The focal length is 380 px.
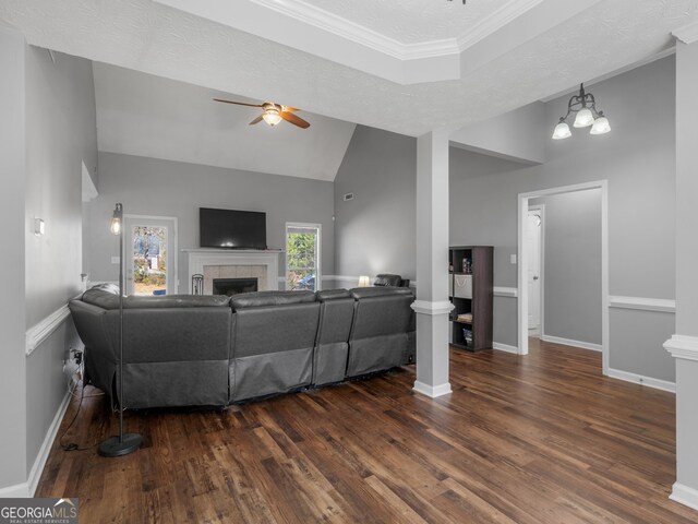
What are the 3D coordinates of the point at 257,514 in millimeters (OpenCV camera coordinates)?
(-450, 1247, 1870)

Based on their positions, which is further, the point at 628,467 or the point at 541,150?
the point at 541,150

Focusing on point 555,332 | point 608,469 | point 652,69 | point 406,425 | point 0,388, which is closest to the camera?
point 0,388

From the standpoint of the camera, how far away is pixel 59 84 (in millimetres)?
2846

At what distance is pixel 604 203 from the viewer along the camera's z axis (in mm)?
4156

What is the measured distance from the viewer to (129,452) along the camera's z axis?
2.43 meters

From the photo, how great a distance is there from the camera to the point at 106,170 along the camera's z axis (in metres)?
6.68

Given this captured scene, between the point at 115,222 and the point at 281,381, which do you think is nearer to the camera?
the point at 115,222

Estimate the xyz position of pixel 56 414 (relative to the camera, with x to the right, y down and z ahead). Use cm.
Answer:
(-214, 111, 277)

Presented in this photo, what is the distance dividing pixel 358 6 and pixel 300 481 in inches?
109

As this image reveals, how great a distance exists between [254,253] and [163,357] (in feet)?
16.3

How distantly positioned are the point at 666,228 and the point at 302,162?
6463mm

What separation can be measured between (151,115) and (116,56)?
4.86 meters

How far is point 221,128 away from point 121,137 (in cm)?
169

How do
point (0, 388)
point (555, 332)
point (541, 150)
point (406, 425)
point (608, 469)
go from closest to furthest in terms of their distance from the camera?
point (0, 388), point (608, 469), point (406, 425), point (541, 150), point (555, 332)

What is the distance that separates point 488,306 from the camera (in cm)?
531

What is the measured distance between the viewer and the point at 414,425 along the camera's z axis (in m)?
2.88

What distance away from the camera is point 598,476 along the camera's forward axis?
2.19 meters

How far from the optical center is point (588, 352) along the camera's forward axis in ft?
16.8

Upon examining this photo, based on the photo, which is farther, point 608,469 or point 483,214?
point 483,214

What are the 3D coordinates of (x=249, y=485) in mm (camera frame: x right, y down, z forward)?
(-557, 1244, 2113)

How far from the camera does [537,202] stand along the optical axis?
5.89 m

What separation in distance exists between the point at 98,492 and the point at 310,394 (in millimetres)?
1783
